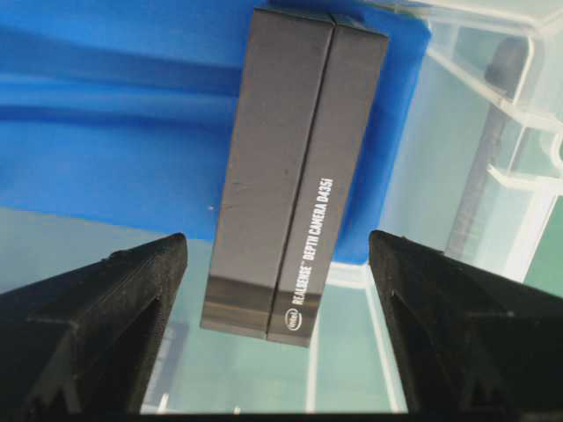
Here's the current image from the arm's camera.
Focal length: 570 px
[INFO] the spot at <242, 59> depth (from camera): 30.9 centimeters.
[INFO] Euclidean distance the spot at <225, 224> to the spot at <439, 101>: 12.4 centimeters.
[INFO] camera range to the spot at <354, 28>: 21.6 centimeters.
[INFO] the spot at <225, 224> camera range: 24.5 centimeters.
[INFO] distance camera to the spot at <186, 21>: 30.1 centimeters.
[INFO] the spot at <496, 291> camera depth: 10.3 centimeters.
